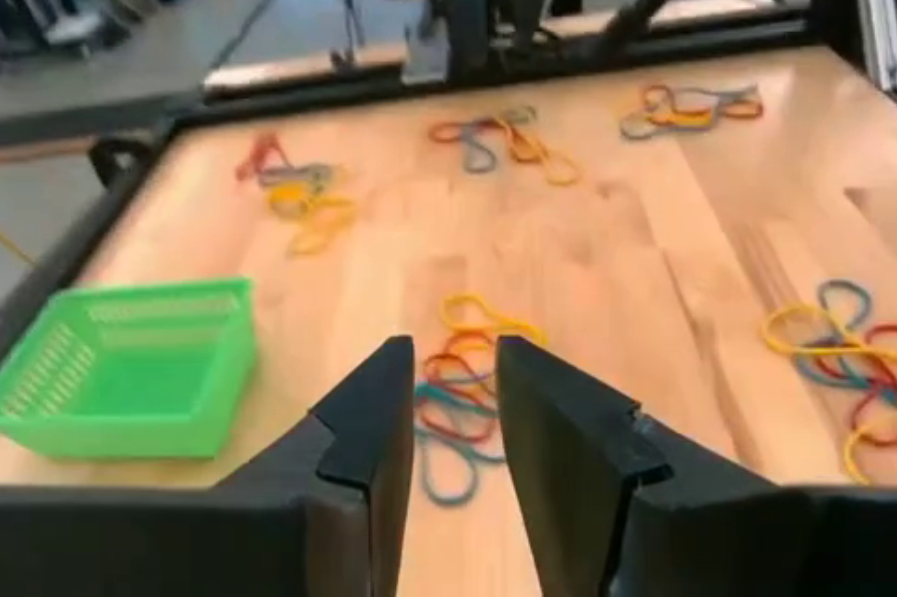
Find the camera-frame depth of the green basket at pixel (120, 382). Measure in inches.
16.8 in.
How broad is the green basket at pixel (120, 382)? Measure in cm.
15.5 cm.
